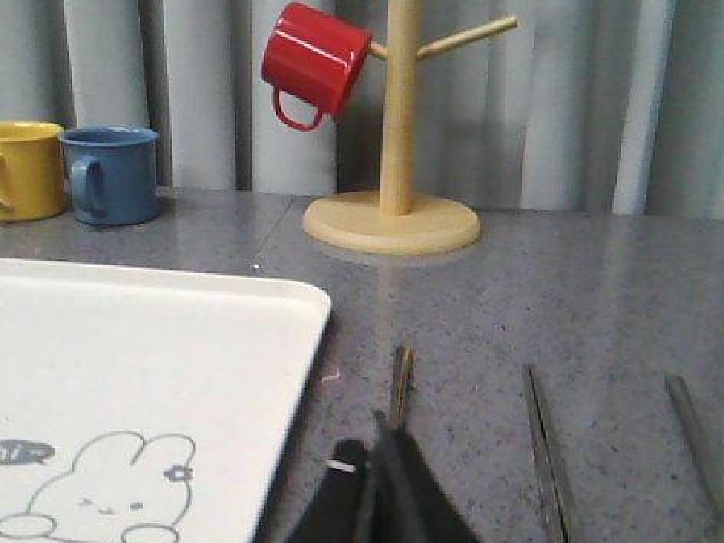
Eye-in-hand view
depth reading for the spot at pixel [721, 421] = 36 cm
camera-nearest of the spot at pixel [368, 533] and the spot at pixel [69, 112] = The spot at pixel [368, 533]
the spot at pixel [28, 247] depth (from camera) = 56 cm
